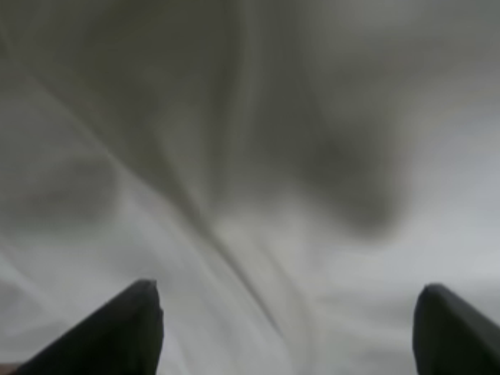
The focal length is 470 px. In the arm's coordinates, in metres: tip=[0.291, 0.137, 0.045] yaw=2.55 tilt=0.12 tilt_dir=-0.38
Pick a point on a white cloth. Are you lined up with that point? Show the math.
White cloth: at (351, 88)
Where the gripper would land: (309, 169)
Error right in the image ≈ 0.012 m
Error up in the image ≈ 0.026 m
Image right, in the arm's axes = (cos(yaw), sin(yaw)) = (cos(2.55), sin(2.55)) = (-0.830, 0.558)
Image up, in the arm's axes = (-sin(yaw), cos(yaw)) = (-0.558, -0.830)
Move = error right · image right + error up · image up = 0.012 · (-0.830, 0.558) + 0.026 · (-0.558, -0.830) = (-0.024, -0.015) m
New position = tip + move = (0.291, 0.137) + (-0.024, -0.015) = (0.267, 0.122) m
Length of the move = √((-0.024)² + (-0.015)²) = 0.028 m
Lined up (within 0.02 m)? 0.028 ≥ 0.02, so no
